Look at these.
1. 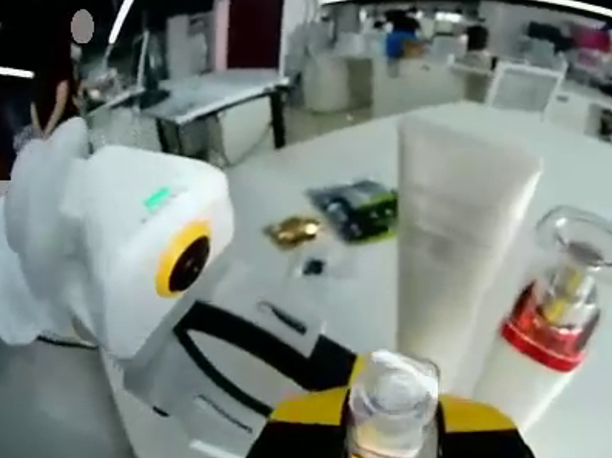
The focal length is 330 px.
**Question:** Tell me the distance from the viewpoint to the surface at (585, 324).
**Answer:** 8.2 cm

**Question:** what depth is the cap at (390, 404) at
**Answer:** 9.5 cm

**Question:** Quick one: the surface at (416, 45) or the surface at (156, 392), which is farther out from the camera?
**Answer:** the surface at (416, 45)

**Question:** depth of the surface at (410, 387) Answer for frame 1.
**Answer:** 9.5 cm

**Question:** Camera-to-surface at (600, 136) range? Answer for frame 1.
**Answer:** 158.5 cm

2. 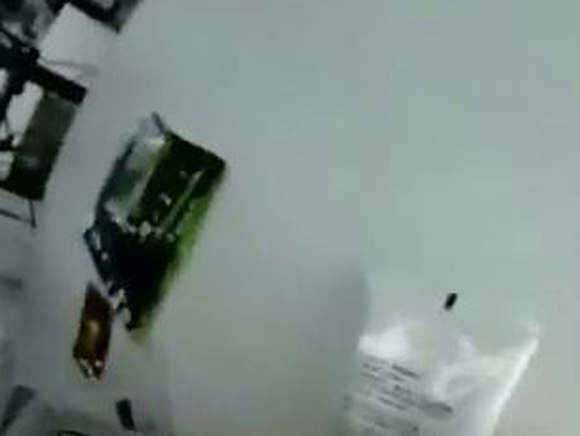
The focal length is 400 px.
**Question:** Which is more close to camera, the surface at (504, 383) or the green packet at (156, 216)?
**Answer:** the surface at (504, 383)

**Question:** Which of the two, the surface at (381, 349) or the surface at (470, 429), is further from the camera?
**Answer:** the surface at (381, 349)

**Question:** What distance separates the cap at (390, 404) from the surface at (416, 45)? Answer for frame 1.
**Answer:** 317.7 cm

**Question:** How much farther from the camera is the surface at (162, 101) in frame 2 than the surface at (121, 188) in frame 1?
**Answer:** 21.5 cm

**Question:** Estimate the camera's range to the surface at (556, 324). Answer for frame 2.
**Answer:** 10.0 cm

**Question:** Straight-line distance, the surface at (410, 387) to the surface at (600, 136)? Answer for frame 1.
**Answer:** 263.8 cm

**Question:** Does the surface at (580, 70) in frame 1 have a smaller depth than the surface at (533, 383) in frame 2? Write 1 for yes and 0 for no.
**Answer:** 0

